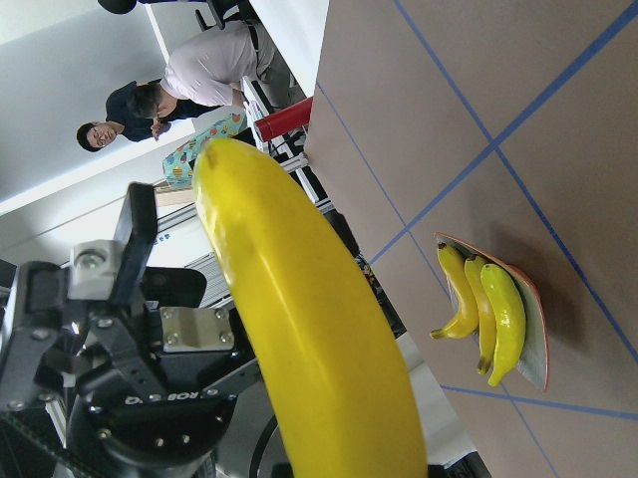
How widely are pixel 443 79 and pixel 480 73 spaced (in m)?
0.080

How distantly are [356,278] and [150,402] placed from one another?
120 millimetres

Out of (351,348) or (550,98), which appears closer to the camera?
(351,348)

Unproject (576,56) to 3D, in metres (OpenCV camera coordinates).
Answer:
(0.245, -0.173, 0.437)

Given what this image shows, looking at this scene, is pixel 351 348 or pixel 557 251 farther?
pixel 557 251

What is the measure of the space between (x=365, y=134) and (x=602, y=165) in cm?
54.5

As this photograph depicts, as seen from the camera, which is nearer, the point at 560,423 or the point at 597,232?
the point at 597,232

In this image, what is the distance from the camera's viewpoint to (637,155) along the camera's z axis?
0.430 meters

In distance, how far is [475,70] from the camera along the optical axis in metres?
0.573

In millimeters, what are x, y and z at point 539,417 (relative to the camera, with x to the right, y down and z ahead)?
(409, 336, 852)

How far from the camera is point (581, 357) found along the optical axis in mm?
650

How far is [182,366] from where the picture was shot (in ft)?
0.641

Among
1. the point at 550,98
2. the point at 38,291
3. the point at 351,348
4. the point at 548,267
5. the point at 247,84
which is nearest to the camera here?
the point at 351,348

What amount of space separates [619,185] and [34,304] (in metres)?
0.509

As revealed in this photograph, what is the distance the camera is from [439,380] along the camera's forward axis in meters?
1.297

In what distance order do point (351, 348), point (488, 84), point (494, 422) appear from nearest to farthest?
point (351, 348) < point (488, 84) < point (494, 422)

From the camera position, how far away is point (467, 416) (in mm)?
1218

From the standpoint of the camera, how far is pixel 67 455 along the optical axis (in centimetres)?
20.1

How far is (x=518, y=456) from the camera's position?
3.361ft

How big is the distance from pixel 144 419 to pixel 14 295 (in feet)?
0.270

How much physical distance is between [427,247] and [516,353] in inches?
12.23

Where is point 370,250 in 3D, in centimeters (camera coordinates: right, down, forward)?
(14.4, 3.7, 130.1)

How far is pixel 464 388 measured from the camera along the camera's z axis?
1.143 m
